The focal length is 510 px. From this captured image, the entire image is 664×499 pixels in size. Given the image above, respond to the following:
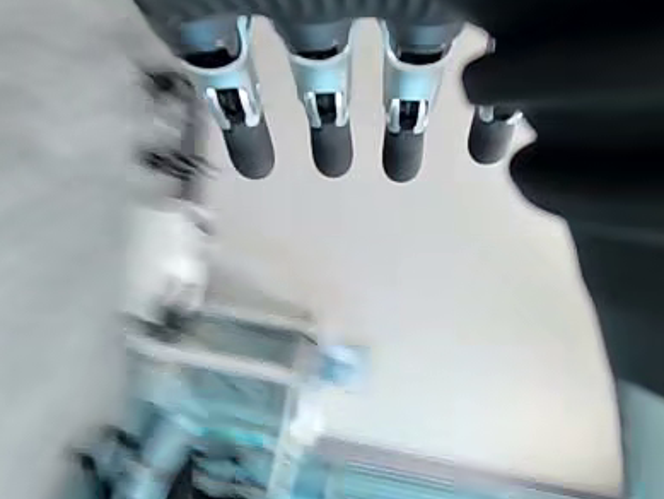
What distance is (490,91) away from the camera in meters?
0.071

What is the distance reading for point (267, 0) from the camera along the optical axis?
8.5 centimetres

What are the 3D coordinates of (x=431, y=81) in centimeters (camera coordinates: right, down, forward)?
(2.8, -4.7, 14.1)

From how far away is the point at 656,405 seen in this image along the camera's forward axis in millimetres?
100

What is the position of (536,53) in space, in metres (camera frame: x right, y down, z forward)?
(0.026, -0.025, 0.063)

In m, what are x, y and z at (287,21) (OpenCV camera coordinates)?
(-0.008, -0.040, 0.090)

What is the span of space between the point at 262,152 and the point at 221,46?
0.055 meters

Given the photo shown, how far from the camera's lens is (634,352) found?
95 millimetres

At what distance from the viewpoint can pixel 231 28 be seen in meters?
0.108

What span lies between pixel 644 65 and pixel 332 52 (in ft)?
0.312

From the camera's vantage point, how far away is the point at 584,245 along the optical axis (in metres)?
0.083

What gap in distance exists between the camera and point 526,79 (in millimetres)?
65

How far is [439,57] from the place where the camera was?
0.127m

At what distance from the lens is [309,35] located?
117mm
